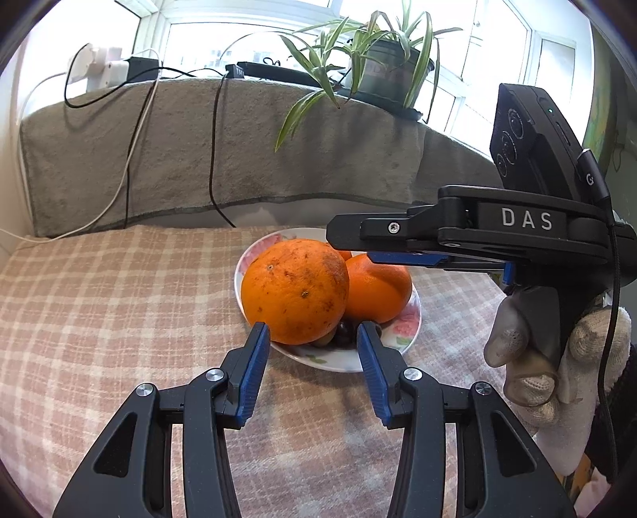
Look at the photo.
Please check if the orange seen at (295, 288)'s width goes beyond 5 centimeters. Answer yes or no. yes
